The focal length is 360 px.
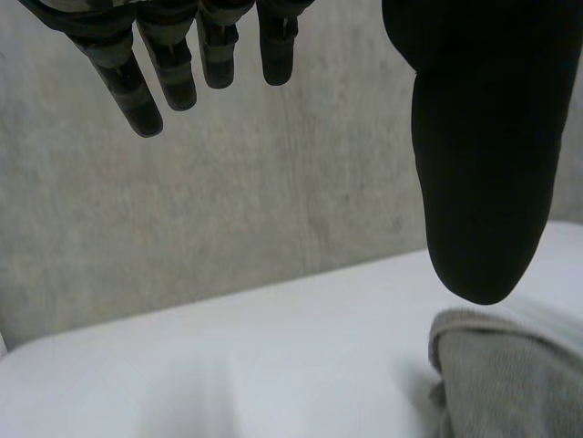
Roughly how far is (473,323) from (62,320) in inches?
26.44

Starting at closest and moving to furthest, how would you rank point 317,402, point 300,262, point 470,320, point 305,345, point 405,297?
1. point 470,320
2. point 317,402
3. point 305,345
4. point 405,297
5. point 300,262

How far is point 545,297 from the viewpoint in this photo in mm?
541

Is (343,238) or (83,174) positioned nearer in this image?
(83,174)

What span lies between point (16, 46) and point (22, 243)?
1.028 feet

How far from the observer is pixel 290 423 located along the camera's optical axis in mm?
369

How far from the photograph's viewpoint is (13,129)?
0.57 m

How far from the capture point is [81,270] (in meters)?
0.64

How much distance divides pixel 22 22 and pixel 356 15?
0.55 meters

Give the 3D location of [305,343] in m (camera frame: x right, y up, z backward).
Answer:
(0.019, -0.174, -0.511)

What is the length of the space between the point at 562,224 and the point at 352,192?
21.46 inches

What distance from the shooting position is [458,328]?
1.033 ft

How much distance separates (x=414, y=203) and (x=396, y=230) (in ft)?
0.23

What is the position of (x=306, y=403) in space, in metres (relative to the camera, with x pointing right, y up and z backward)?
(0.016, -0.201, -0.394)

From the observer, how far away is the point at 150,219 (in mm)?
649

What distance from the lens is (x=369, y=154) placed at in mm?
737

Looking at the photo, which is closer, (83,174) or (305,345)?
(305,345)

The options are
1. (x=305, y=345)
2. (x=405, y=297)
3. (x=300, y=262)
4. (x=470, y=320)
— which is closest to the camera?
(x=470, y=320)

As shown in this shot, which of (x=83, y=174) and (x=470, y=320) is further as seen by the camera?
(x=83, y=174)

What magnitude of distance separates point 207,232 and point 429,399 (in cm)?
46.5

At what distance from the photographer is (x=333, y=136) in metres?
0.71

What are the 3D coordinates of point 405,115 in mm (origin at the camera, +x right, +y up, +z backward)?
(236, 222, -743)

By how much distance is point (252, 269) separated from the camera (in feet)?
2.36
